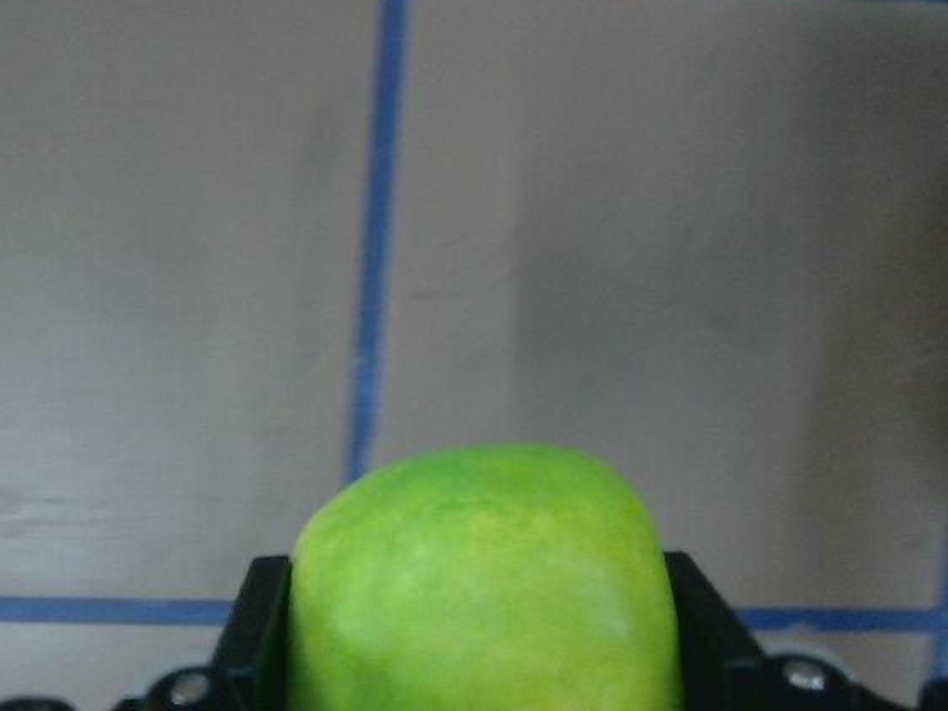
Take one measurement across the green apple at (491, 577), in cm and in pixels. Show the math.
True span ~ 6.9 cm
Endpoints: (292, 577), (667, 577)
Span in the image = 667 - 292 = 375 px
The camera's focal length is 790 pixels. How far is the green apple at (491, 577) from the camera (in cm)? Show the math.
Depth = focal length * true span / span in the image = 790 * 6.9 / 375 = 14.5 cm
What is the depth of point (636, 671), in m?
0.133
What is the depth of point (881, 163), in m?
0.291
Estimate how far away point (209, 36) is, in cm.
27.0
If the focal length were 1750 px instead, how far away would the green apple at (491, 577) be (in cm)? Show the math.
Depth = focal length * true span / span in the image = 1750 * 6.9 / 375 = 32.2 cm
